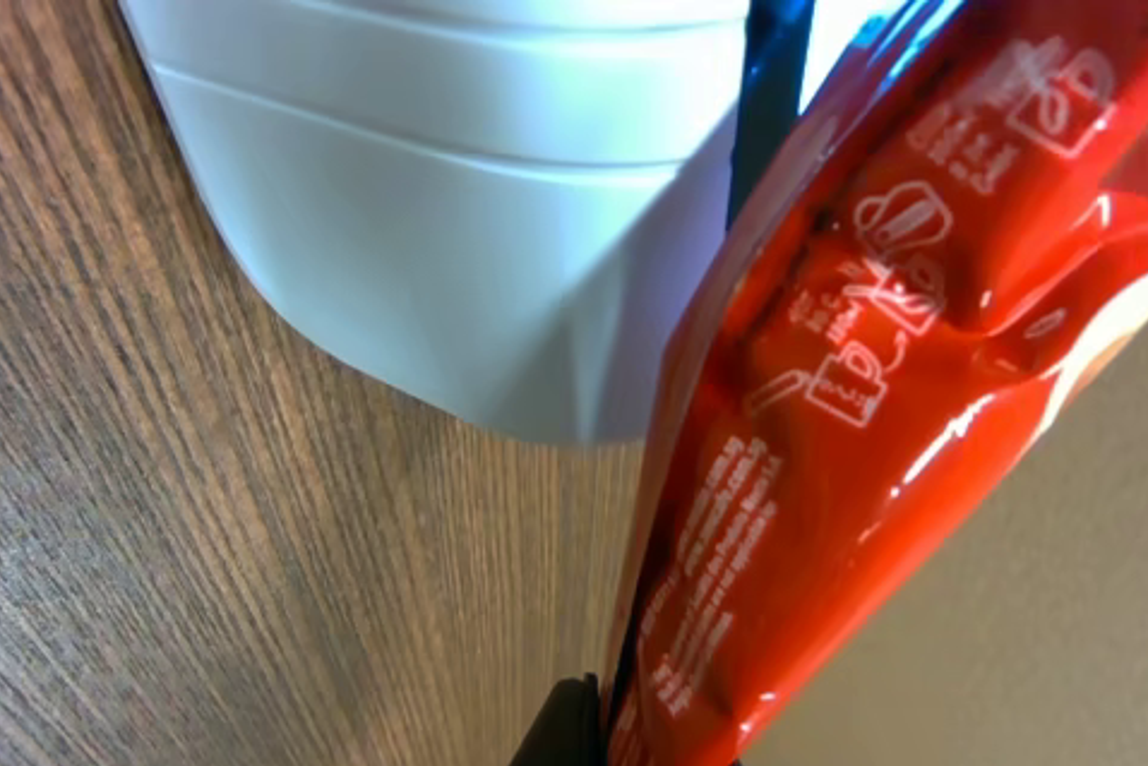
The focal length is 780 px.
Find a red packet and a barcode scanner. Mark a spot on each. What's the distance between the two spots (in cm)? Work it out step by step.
Red packet: at (923, 361), depth ≈ 5.5 cm
Barcode scanner: at (469, 195), depth ≈ 6.5 cm
Offset in the image plane ≈ 3.7 cm
Depth offset = 6.5 − 5.5 = 1.0 cm
Total distance = √(offset in the image plane² + depth offset²) = √(3.7² + 1.0²) = 3.8 cm
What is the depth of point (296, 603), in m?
0.144
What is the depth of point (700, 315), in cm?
6.6
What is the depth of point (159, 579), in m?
0.118
